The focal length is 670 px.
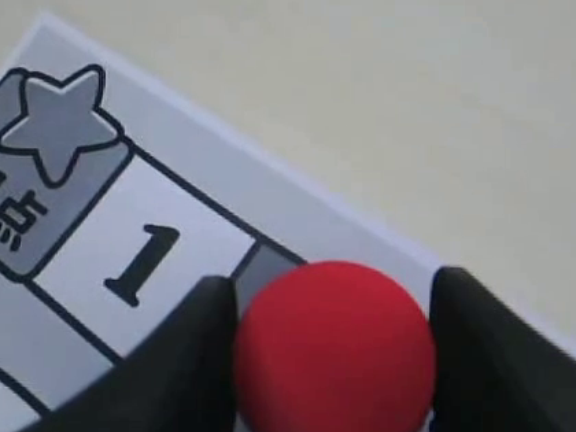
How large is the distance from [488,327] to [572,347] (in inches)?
3.05

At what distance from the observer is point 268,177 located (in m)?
0.185

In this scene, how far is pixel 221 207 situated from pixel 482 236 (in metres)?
0.069

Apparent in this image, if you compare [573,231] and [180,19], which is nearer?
[573,231]

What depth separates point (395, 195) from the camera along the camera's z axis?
17.7cm

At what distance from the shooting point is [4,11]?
0.218 meters

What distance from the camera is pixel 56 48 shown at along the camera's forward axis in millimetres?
210

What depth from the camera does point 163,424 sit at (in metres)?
0.072

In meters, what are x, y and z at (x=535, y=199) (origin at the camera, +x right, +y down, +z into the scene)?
(0.063, -0.004, 0.170)

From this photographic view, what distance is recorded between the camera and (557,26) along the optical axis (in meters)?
0.183

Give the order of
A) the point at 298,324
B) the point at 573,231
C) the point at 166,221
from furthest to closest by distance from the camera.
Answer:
1. the point at 166,221
2. the point at 573,231
3. the point at 298,324

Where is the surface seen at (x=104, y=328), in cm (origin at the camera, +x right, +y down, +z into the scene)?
(-4.8, 2.9, 18.1)

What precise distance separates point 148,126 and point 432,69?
0.272 feet

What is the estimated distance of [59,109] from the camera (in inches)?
8.01

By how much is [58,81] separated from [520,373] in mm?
170

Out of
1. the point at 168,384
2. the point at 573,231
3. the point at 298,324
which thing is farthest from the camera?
the point at 573,231

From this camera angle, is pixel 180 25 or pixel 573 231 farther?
pixel 180 25

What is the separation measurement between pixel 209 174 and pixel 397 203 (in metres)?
0.053

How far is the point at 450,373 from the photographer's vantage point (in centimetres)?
10.5

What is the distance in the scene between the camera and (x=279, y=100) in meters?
0.191

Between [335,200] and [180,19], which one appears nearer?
[335,200]

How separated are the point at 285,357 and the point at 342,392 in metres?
0.010

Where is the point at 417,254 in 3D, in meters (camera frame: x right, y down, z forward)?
(0.033, 0.010, 0.171)
